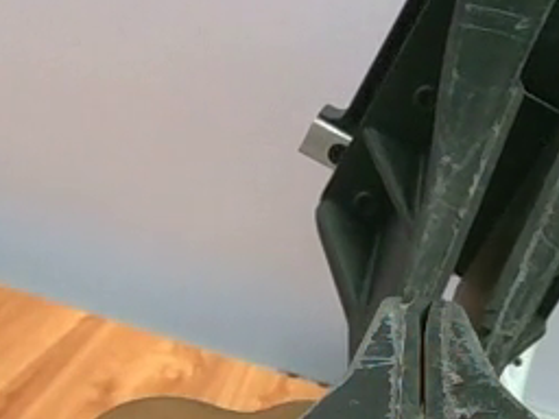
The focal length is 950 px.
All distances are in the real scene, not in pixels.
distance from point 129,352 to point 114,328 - 0.039 metres.
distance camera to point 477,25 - 0.190 metres.
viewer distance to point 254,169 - 0.863 metres.
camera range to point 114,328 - 0.855 metres.
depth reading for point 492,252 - 0.192 metres.
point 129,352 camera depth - 0.824 metres.
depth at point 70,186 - 0.906 metres.
